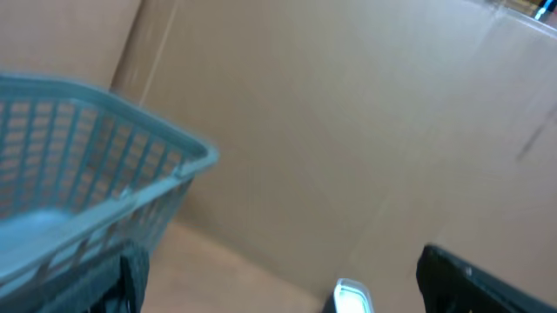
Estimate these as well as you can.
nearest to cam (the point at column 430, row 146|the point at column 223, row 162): The point at column 430, row 146.
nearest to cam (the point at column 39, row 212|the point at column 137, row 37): The point at column 39, row 212.
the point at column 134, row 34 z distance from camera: 700 millimeters.
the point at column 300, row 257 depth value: 714 millimeters.
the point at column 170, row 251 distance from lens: 623 millimeters.
